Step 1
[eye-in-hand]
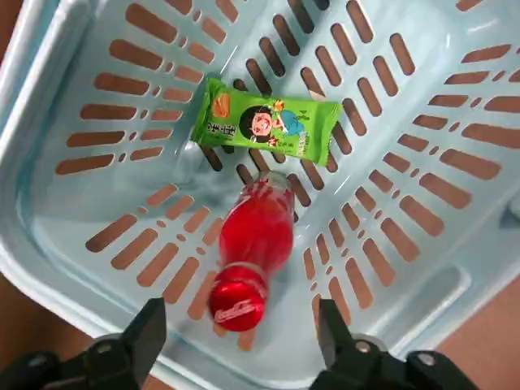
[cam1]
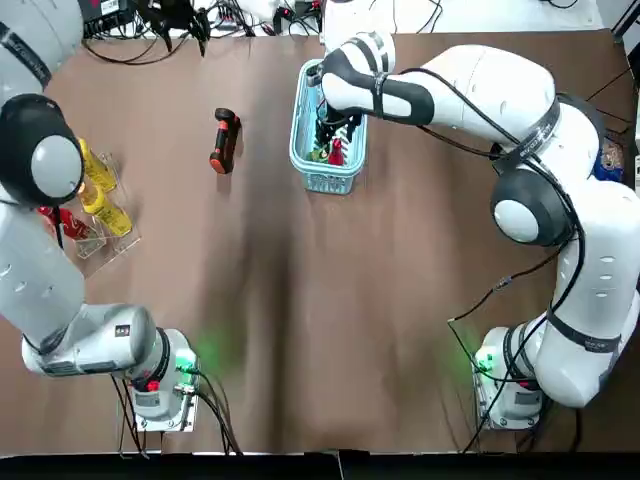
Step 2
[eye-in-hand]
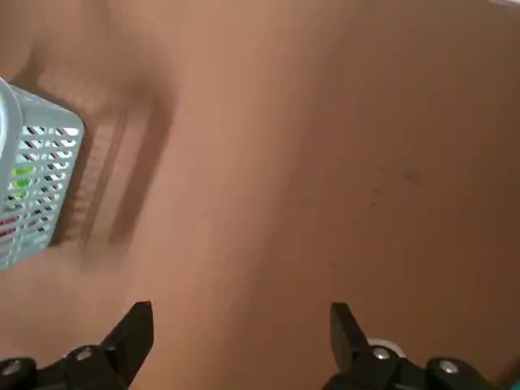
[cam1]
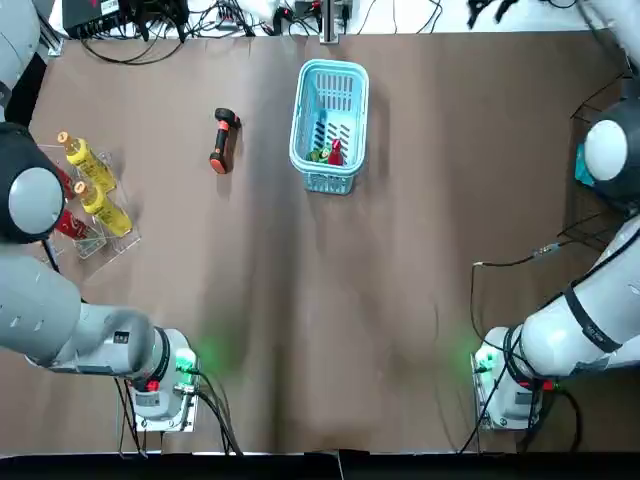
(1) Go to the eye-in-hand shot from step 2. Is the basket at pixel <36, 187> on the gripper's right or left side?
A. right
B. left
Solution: B
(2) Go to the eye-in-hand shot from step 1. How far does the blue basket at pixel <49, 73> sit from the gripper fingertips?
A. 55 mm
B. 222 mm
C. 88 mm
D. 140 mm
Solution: D
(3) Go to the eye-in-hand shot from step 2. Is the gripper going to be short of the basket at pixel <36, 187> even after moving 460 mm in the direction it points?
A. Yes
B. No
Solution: B
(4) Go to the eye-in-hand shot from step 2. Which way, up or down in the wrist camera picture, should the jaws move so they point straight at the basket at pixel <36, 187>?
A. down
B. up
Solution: B
